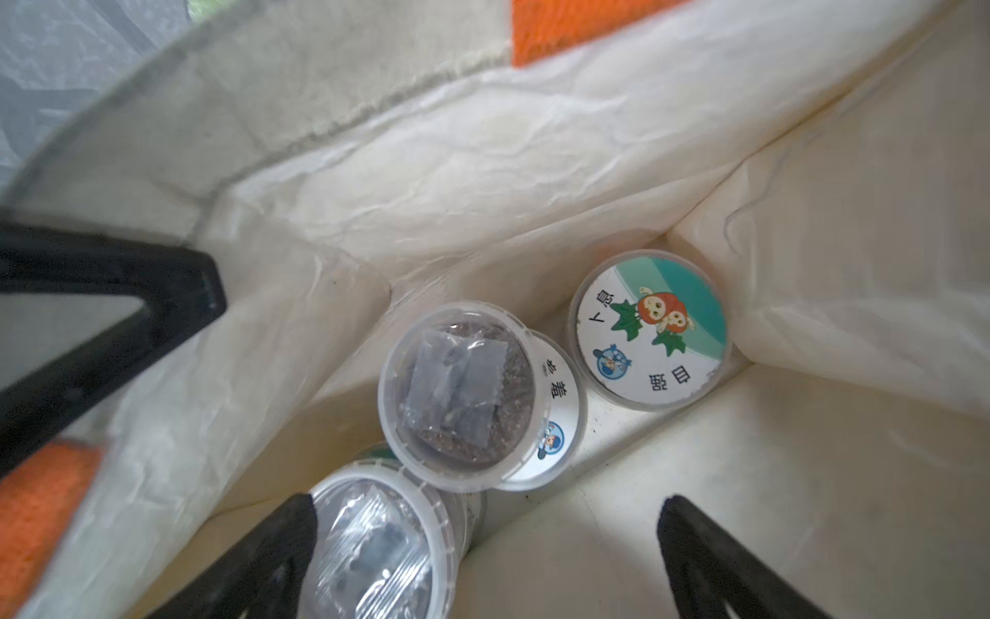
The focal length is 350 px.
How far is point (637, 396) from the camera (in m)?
0.184
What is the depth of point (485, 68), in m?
0.070
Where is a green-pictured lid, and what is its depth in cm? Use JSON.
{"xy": [650, 336], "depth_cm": 18.7}
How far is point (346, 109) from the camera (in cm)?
7.3
